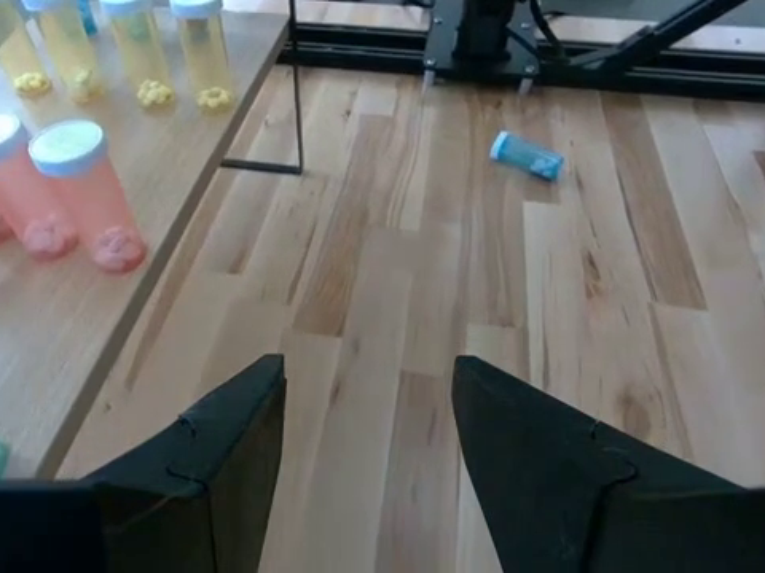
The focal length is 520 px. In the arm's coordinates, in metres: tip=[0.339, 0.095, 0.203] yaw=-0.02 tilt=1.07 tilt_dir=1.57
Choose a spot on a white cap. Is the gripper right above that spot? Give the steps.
White cap: at (67, 148)
Going straight down, the gripper lands: below the picture
Error right in the picture: about -0.105 m
Error up in the picture: about 0.101 m
Picture right, in the arm's axes = (cos(yaw), sin(yaw)) = (cos(-0.02), sin(-0.02)) = (1.000, -0.020)
Picture up, in the arm's axes = (-sin(yaw), cos(yaw)) = (0.020, 1.000)
Move = error right * picture right + error up * picture up = -0.105 * (1.000, -0.020) + 0.101 * (0.020, 1.000) = (-0.103, 0.103) m
Target = tip + move = (0.339, 0.095) + (-0.103, 0.103) = (0.236, 0.198) m
Distance to move = sqrt((-0.103)^2 + 0.103^2) = 0.146 m
Lined up (within 0.02 m)? 0.146 >= 0.02, so no
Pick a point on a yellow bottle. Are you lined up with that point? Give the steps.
Yellow bottle: at (203, 29)
Going straight down, the gripper lands: below the picture
Error right in the picture: about -0.079 m
Error up in the picture: about 0.225 m
Picture right, in the arm's axes = (cos(yaw), sin(yaw)) = (cos(-0.02), sin(-0.02)) = (1.000, -0.020)
Picture up, in the arm's axes = (-sin(yaw), cos(yaw)) = (0.020, 1.000)
Move = error right * picture right + error up * picture up = -0.079 * (1.000, -0.020) + 0.225 * (0.020, 1.000) = (-0.074, 0.227) m
Target = tip + move = (0.339, 0.095) + (-0.074, 0.227) = (0.265, 0.322) m
Distance to move = sqrt((-0.074)^2 + 0.227^2) = 0.239 m
Lined up (within 0.02 m)? 0.239 >= 0.02, so no
